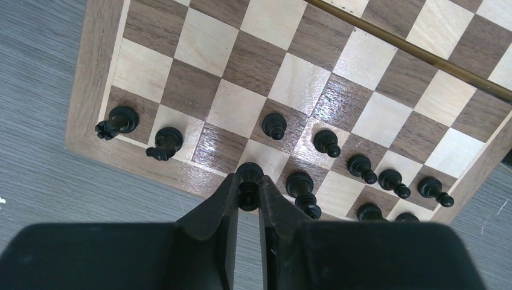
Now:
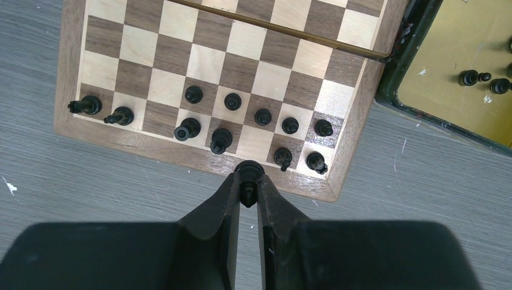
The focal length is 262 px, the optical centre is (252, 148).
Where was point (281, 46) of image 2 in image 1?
[409, 76]
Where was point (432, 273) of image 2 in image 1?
on the gripper
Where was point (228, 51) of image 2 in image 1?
[335, 71]
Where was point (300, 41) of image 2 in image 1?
[438, 73]
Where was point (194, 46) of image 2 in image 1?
[288, 56]
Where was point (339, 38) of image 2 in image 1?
[491, 77]
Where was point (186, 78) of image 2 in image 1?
[268, 100]
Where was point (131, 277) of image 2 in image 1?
on the gripper
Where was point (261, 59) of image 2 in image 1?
[377, 89]
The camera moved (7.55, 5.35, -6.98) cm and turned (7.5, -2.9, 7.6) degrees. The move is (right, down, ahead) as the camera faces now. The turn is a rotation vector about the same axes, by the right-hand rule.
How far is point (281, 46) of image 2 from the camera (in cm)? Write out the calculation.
In image 1: (409, 76)
Lens distortion: small
Corrected for the turn = (409, 76) rotated by (-7.5, 2.9, -7.6) degrees = (413, 89)
Shift in x = 413 - 281 = 132 px
Pixels from centre = 413 - 252 = 161 px
Depth = (focal length × move right - pixels from centre × move ahead) / shift = (262 × 7.55 - 161 × (-6.98)) / 132 = (1978.1 - (-1123.78)) / 132 = 3101.88 / 132 = 23.5 cm
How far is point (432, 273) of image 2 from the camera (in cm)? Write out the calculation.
In image 1: it moves with the camera, so can't triangulate
Depth by eye ≈ 3.0 cm
